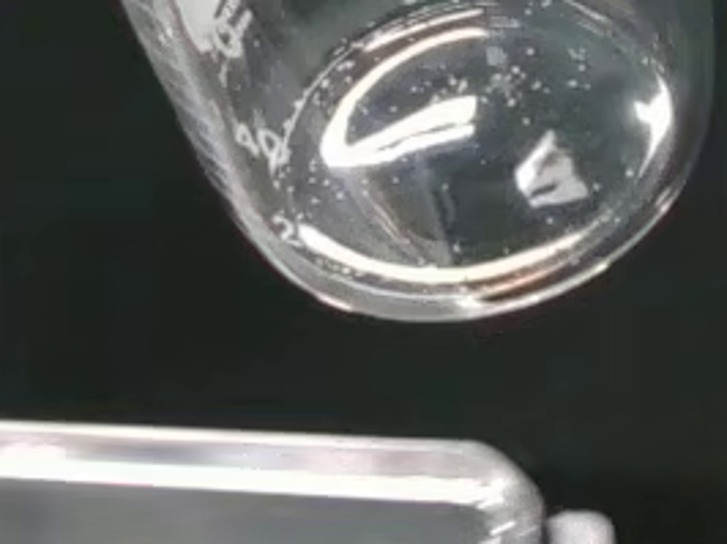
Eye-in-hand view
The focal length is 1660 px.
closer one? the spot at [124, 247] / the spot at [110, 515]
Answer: The spot at [110, 515]
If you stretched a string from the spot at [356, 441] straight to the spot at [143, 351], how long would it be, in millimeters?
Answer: 54 millimeters
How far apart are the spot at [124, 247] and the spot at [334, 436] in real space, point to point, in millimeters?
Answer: 72 millimeters
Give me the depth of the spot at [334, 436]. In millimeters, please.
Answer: 305 millimeters
